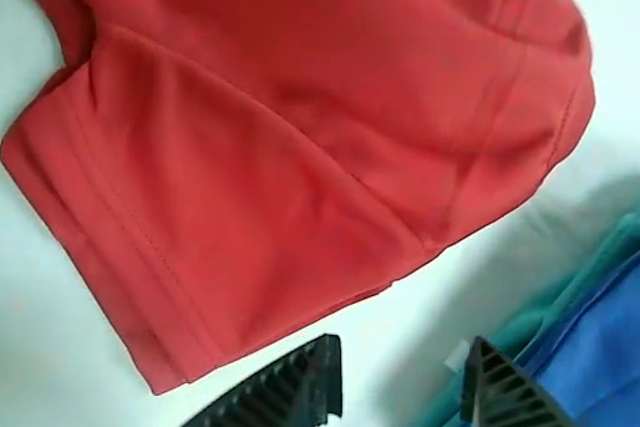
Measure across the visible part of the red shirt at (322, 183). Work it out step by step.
Real size ~ 18.5 cm
Endpoints: (18, 183), (538, 183)
Apparent size = 538 - 18 = 520 px
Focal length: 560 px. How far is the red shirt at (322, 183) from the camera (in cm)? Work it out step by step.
Depth = focal length * real size / apparent size = 560 * 18.5 / 520 = 19.9 cm
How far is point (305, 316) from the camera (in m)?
0.214
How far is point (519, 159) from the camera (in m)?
0.211
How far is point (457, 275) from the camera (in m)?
0.226
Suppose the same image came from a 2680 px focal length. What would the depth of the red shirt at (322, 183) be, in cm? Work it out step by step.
Depth = focal length * real size / apparent size = 2680 * 18.5 / 520 = 95.3 cm
